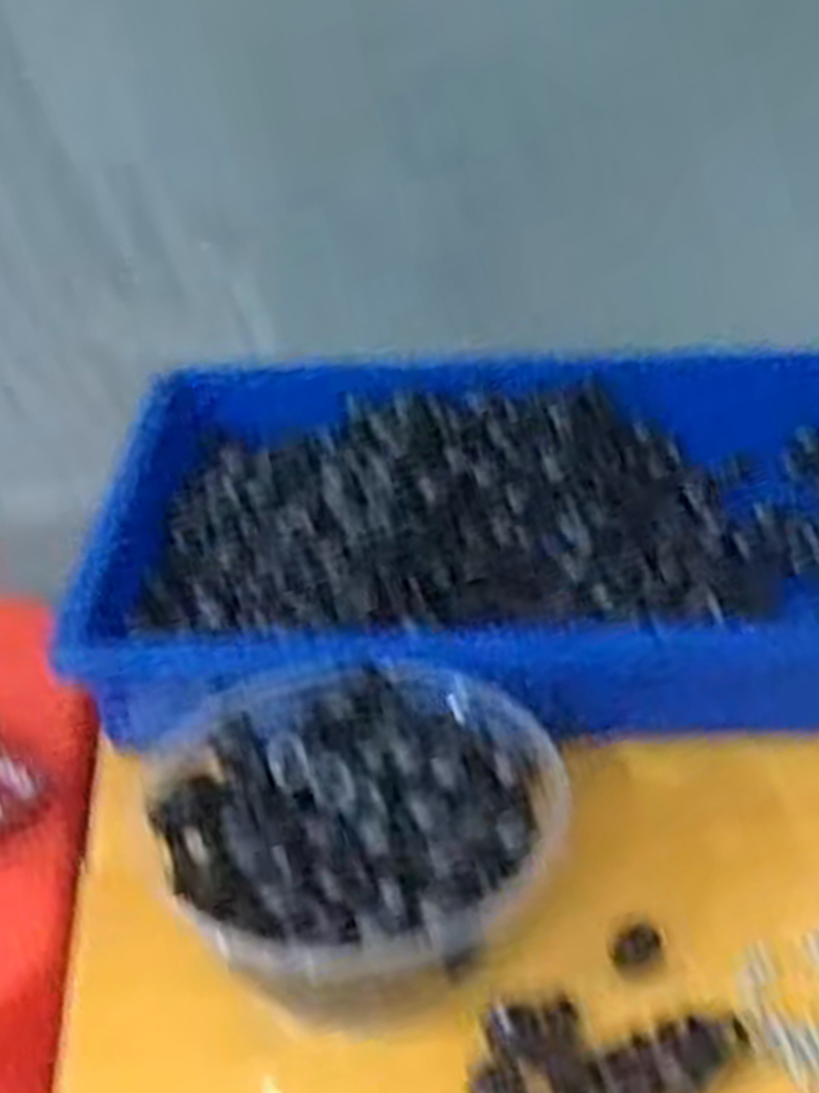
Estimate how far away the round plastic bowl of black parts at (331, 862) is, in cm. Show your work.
Edges: (143, 808), (571, 808)
Physical span ≈ 14.0 cm
Span in the image = 571 − 143 = 428 px
Focal length ≈ 1510 px
Depth = focal length × physical span / span in the image = 1510 × 14.0 / 428 = 49.4 cm
